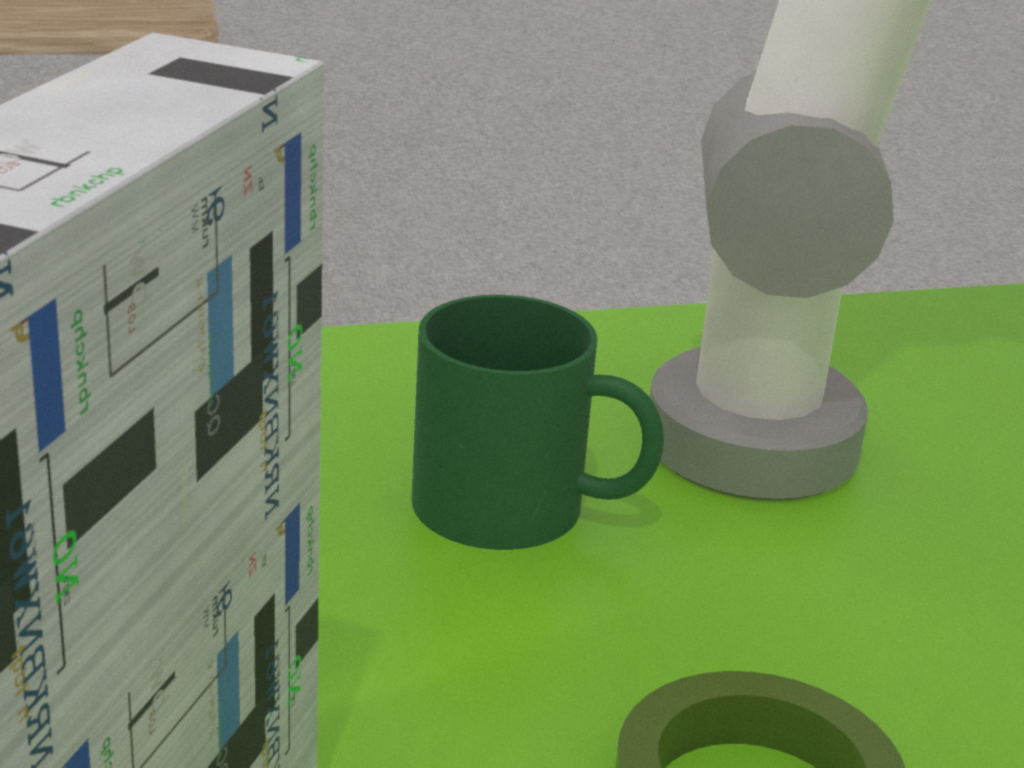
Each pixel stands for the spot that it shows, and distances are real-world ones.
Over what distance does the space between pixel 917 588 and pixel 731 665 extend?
0.112 m

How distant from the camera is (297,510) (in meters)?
0.518

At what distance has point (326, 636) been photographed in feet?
2.233

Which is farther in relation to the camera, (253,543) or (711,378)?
(711,378)

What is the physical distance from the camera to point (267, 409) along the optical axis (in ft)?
1.570

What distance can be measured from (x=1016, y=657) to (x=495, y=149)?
2485 millimetres

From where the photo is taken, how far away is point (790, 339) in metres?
0.779

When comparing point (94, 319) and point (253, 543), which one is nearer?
point (94, 319)

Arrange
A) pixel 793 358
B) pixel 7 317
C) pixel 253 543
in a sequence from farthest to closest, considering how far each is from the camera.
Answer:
1. pixel 793 358
2. pixel 253 543
3. pixel 7 317

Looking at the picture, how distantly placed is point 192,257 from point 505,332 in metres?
0.376

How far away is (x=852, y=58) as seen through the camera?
71.4 cm

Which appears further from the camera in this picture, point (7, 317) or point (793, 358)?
point (793, 358)

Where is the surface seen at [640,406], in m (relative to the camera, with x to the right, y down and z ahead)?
(0.057, 0.010, 0.727)

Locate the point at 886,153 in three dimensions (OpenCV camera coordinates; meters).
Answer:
(0.741, -0.456, 3.231)

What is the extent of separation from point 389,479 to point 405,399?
0.082m

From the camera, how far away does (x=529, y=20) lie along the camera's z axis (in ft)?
12.857

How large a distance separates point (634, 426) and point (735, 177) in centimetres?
17.5

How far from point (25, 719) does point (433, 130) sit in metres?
2.855

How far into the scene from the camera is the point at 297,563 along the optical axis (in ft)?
1.730

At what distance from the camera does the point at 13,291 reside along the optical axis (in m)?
0.340

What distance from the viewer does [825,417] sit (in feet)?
2.640

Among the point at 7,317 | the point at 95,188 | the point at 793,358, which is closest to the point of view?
the point at 7,317

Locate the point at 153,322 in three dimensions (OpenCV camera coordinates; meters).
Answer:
(-0.088, -0.015, 0.401)
